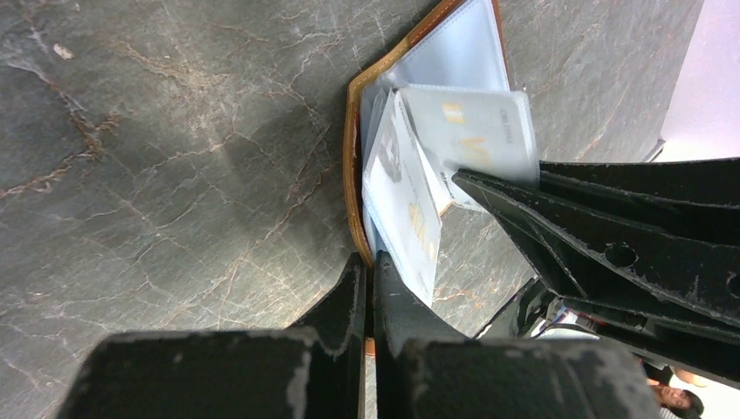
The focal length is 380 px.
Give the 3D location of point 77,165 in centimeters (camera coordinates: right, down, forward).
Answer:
(-8.2, -1.2, 10.2)

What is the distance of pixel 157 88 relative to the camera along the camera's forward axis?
10.8 centimetres

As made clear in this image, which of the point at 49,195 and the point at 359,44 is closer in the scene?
the point at 49,195

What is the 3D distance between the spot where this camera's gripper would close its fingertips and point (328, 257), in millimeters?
38

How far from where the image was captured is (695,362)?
0.128m

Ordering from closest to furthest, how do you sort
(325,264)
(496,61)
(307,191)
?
(307,191), (325,264), (496,61)

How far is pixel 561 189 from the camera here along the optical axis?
153 millimetres

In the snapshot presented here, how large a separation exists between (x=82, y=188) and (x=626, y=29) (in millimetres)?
396

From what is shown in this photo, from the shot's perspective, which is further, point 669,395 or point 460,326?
point 669,395

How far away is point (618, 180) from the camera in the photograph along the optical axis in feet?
0.455

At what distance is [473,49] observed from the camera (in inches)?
7.37

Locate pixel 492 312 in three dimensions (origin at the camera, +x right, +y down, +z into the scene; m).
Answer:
(0.110, 0.097, 0.356)

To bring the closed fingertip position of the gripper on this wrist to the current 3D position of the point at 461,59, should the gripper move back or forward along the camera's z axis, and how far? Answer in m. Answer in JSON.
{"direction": "forward", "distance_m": 0.034}

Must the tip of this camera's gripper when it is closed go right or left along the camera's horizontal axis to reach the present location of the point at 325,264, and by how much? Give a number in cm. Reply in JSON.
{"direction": "left", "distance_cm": 2.2}

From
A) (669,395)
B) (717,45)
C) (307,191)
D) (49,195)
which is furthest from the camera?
(669,395)

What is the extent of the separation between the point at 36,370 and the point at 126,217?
0.177 ft

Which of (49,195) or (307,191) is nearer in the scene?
(49,195)

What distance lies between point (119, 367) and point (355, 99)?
0.446 ft

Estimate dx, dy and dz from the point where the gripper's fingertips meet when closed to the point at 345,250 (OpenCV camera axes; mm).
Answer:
(-14, 2, 39)

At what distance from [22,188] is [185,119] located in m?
0.044

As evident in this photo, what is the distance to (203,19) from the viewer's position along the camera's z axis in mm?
109

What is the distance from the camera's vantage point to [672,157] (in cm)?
58.8

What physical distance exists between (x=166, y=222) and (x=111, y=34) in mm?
56

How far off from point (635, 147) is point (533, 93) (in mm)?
321

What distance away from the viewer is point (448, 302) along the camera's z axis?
28.5cm

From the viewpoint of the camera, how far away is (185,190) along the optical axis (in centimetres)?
12.5

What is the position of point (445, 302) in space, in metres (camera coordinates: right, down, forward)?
(0.052, 0.069, 0.282)
